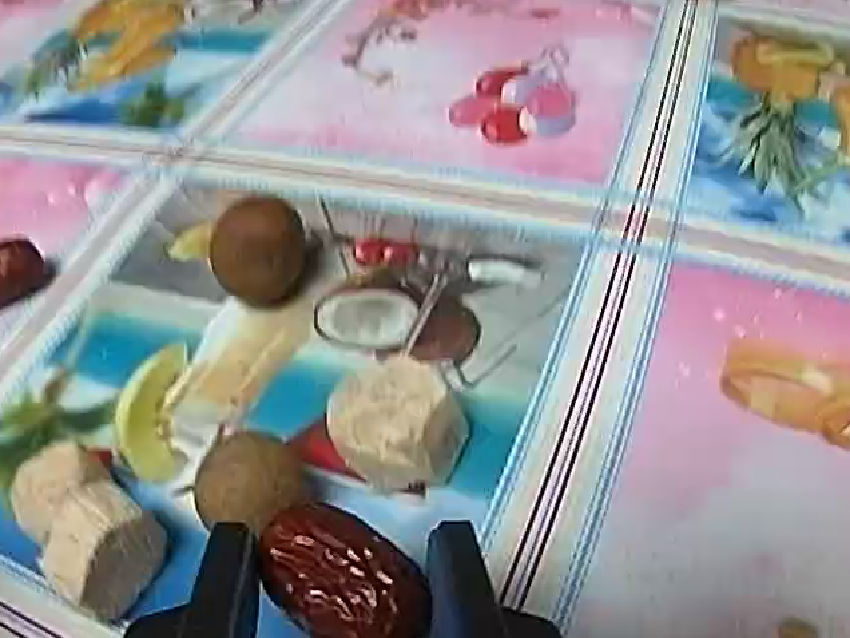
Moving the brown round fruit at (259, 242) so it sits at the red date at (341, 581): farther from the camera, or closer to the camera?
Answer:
Closer.
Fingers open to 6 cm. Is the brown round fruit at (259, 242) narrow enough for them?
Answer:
Yes.
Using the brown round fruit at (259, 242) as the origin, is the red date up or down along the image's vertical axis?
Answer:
Down.
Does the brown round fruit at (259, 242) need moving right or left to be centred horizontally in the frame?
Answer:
Right.
